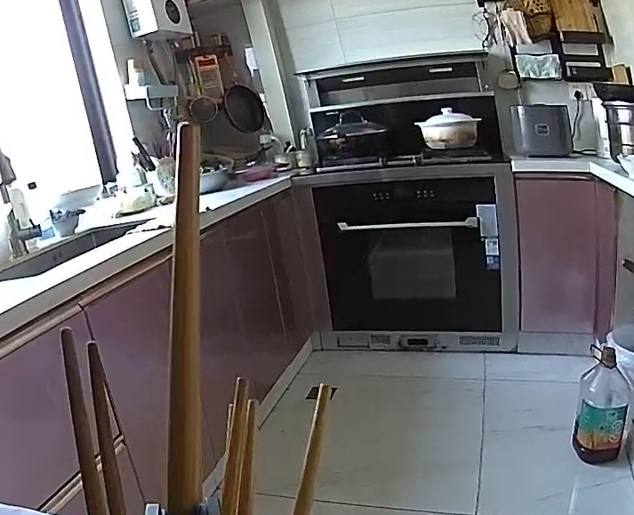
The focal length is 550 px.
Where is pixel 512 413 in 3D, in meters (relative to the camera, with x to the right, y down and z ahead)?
(0.699, 0.491, 1.764)

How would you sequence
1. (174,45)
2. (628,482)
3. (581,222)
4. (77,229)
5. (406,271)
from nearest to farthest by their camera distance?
(628,482) < (77,229) < (581,222) < (406,271) < (174,45)

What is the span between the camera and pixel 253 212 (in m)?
1.885

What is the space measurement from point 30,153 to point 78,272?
1064mm

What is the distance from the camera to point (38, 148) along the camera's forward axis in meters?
1.837

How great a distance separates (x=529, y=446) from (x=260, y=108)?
1983 millimetres

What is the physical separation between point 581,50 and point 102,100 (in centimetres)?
215.5

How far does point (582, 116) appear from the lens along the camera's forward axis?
2185 mm

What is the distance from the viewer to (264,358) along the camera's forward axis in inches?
74.99

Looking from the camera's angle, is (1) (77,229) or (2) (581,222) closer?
(1) (77,229)

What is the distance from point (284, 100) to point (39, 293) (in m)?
1.980

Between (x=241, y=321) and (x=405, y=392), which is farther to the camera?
(x=405, y=392)

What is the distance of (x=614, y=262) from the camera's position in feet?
5.889

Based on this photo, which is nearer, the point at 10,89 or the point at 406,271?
the point at 10,89

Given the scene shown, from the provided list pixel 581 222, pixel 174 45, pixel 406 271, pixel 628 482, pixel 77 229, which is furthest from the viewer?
pixel 174 45

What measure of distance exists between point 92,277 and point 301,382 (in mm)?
1263

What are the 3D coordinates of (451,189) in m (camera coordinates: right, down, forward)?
(0.530, -0.280, 2.094)

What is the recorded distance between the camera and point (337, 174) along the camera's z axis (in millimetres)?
2207

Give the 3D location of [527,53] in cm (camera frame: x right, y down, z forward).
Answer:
(101.3, -97.5, 229.8)

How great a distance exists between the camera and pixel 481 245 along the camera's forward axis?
2.116m

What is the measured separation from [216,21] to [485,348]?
79.12 inches

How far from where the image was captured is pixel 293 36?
2.618 meters

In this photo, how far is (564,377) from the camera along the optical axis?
195.0 cm
